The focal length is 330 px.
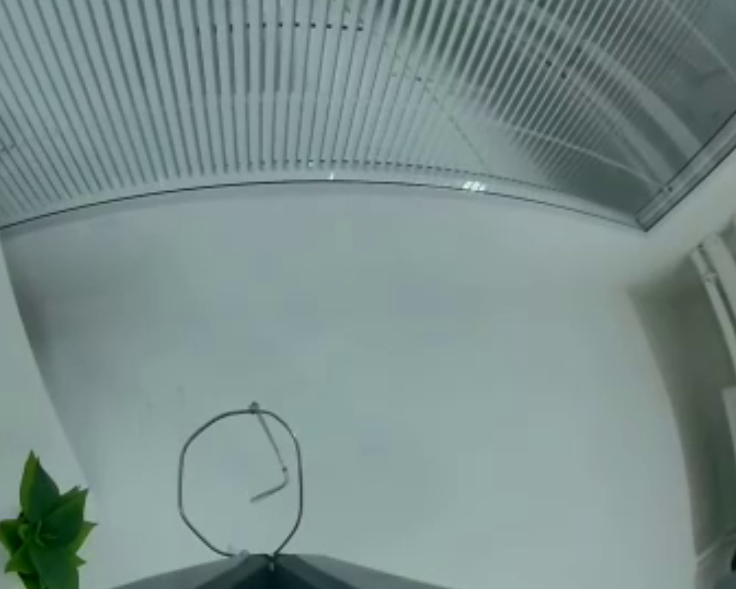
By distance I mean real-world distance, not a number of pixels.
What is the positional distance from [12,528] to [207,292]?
1.818ft

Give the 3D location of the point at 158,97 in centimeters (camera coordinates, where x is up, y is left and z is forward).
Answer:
(30.7, 27.7, 41.1)

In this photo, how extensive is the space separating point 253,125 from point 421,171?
0.32 meters

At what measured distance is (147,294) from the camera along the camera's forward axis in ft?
1.98

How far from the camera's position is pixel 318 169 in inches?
24.02

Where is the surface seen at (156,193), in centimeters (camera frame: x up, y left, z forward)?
(20.3, 36.4, 53.1)

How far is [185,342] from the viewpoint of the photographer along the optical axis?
24.96 inches

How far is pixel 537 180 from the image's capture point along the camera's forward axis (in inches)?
29.14

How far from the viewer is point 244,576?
0.07 metres

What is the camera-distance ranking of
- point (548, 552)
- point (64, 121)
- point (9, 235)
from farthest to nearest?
point (548, 552) → point (9, 235) → point (64, 121)

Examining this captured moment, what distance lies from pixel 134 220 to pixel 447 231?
2.083 ft

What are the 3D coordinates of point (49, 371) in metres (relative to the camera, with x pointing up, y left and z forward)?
(-0.127, 0.699, 0.509)

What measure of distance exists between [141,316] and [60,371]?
0.763 feet

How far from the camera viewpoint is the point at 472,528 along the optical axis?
64.3cm

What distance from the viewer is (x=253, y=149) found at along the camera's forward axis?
541mm

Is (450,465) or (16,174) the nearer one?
(16,174)

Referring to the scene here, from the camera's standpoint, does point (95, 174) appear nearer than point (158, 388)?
Yes

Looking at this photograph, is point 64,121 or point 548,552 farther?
point 548,552

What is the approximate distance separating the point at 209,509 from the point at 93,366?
1.349ft

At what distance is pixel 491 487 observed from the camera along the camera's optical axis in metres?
0.70

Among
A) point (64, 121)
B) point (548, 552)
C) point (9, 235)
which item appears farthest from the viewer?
point (548, 552)

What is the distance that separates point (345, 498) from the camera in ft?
1.96

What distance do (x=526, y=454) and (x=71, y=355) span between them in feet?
3.67
